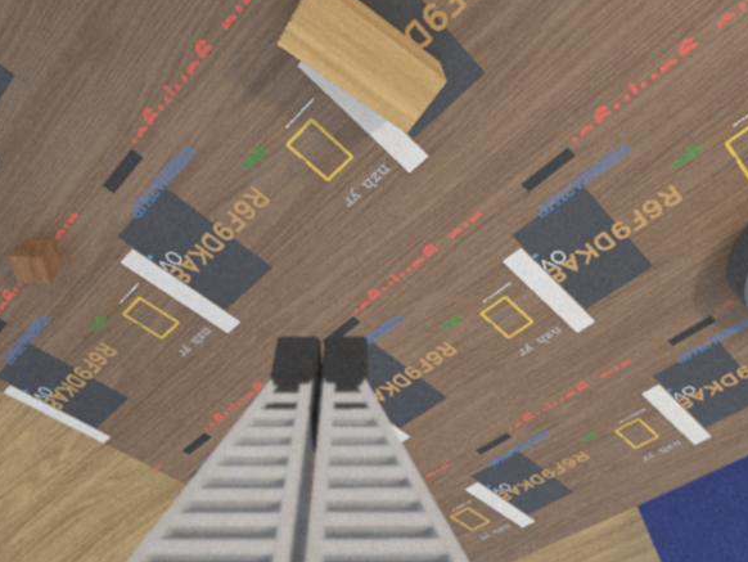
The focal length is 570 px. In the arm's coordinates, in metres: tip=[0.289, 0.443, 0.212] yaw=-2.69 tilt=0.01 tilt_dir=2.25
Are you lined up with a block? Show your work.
Block: pixel (361, 53)
Spot straight below the gripper: (347, 77)
Offset right in the picture ≈ 0.007 m
Offset up in the picture ≈ 0.011 m
Picture right, in the arm's axes = (cos(yaw), sin(yaw)) = (cos(-2.69), sin(-2.69)) = (-0.900, -0.436)
Picture up, in the arm's axes = (-sin(yaw), cos(yaw)) = (0.436, -0.900)
Move = offset right × picture right + offset up × picture up = 0.007 × (-0.900, -0.436) + 0.011 × (0.436, -0.900) = (-0.002, -0.013) m
Target = tip + move = (0.289, 0.443) + (-0.002, -0.013) = (0.287, 0.430) m
Length of the move = √((-0.002)² + (-0.013)²) = 0.013 m
Lined up (within 0.02 m)? 0.013 < 0.02, so yes
